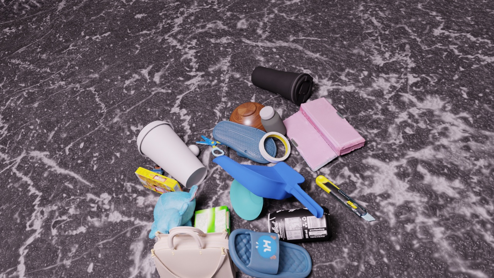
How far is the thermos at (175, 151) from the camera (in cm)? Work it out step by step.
Edge pixels: (147, 124), (197, 185)
Real size across the line of sight ≈ 24.0 cm
Size in pixels = √((197 - 147)² + (185 - 124)²) = 79 px
Focal length ≈ 350 px
Depth = focal length · real size / size in pixels = 350 · 24.0 / 79 = 106.3 cm
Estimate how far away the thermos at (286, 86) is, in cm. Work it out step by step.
Edge pixels: (254, 68), (311, 94)
Real size across the line of sight ≈ 21.5 cm
Size in pixels = √((311 - 254)² + (94 - 68)²) = 63 px
Depth = focal length · real size / size in pixels = 350 · 21.5 / 63 = 119.4 cm
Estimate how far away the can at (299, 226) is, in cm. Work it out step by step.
Edge pixels: (268, 227), (330, 223)
Real size across the line of sight ≈ 15.2 cm
Size in pixels = √((330 - 268)² + (227 - 223)²) = 62 px
Depth = focal length · real size / size in pixels = 350 · 15.2 / 62 = 85.8 cm
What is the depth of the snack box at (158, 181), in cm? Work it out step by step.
Edge pixels: (134, 173), (181, 191)
Real size across the line of sight ≈ 14.9 cm
Size in pixels = √((181 - 134)² + (191 - 173)²) = 50 px
Depth = focal length · real size / size in pixels = 350 · 14.9 / 50 = 104.3 cm
